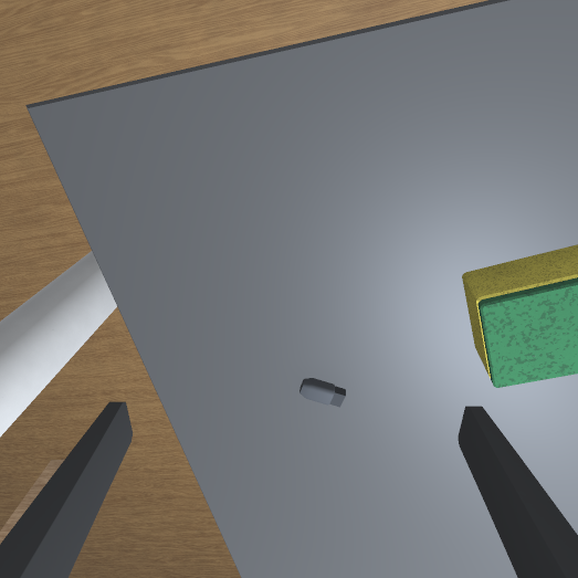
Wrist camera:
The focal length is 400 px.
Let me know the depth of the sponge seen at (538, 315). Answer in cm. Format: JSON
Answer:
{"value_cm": 21.3}
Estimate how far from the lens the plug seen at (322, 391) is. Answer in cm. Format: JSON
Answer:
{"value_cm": 29.4}
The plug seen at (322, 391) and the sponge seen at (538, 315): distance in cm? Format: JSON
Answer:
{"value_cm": 14.8}
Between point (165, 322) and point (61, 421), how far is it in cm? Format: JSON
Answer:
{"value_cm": 174.6}
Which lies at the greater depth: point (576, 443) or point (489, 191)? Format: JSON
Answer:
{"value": "point (576, 443)"}
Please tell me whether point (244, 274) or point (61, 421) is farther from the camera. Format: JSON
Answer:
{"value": "point (61, 421)"}
